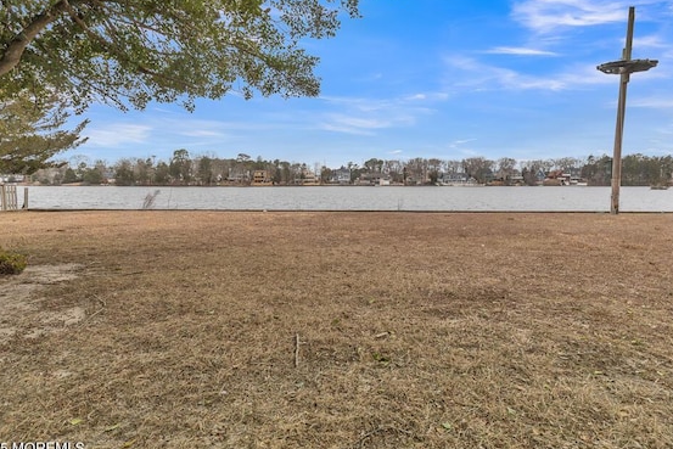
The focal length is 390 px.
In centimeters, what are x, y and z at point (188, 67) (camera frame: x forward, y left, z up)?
(548, 210, 223)

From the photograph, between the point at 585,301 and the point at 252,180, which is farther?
the point at 252,180

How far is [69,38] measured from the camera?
5.46 meters

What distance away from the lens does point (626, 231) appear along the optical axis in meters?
8.85

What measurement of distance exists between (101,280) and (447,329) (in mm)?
3967

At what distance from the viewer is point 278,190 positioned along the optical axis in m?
45.6

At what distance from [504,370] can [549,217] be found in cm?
1226

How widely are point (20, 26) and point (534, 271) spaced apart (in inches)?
274

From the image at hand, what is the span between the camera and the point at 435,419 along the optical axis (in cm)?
186

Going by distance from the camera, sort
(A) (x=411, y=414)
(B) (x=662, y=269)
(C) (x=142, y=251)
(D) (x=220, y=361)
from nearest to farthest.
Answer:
1. (A) (x=411, y=414)
2. (D) (x=220, y=361)
3. (B) (x=662, y=269)
4. (C) (x=142, y=251)

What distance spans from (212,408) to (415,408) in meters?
1.02

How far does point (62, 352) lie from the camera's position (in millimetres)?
2721

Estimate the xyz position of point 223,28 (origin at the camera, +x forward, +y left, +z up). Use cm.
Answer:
(514, 151, 262)

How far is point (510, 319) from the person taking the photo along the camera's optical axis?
3.23 m

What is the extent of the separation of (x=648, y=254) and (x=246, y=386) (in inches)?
263

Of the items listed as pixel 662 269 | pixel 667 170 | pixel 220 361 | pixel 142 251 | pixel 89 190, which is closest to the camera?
pixel 220 361

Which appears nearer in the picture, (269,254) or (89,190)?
(269,254)

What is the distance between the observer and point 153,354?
8.73ft

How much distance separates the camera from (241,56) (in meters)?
5.80

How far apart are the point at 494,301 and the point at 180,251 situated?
5040mm

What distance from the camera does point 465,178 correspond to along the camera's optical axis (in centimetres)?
6943

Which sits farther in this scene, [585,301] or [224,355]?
[585,301]

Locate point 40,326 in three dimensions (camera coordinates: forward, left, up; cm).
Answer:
(321, 236, -82)
